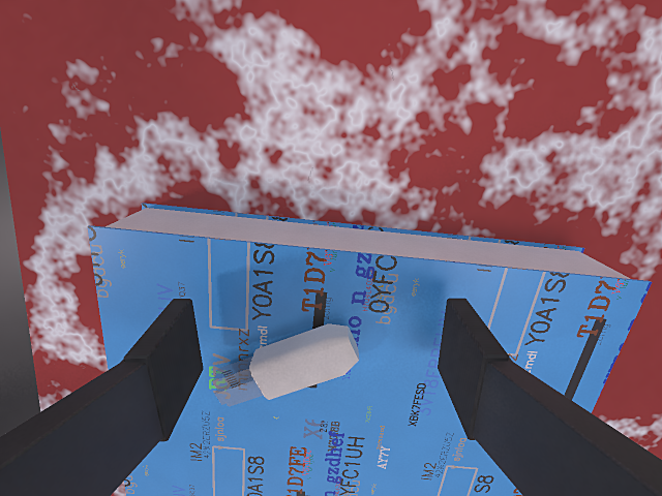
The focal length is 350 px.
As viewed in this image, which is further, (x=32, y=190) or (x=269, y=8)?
(x=32, y=190)

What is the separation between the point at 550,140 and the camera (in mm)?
128

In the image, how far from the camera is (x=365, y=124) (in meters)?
0.127

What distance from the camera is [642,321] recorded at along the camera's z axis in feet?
0.505

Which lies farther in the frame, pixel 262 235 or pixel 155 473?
pixel 155 473

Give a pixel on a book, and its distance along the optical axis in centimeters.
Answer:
(392, 330), 11.8 centimeters

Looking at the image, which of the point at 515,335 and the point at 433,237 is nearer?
the point at 515,335

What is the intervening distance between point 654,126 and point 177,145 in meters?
0.175

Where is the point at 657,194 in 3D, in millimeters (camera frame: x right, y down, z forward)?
(127, -21, 135)

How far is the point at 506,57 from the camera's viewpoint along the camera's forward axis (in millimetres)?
119

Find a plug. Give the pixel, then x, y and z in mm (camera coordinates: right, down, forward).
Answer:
[289,365], at (-13, 37, 109)

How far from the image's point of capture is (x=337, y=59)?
12.0cm

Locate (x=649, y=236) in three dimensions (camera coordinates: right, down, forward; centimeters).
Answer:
(12.9, -0.5, 14.0)

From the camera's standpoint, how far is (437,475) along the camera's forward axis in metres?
0.142

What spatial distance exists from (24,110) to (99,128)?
1.06 inches

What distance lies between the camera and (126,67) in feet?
0.397

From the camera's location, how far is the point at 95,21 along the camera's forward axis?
4.58 inches

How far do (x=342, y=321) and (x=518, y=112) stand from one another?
9.8 cm

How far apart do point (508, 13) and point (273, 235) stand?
0.353ft
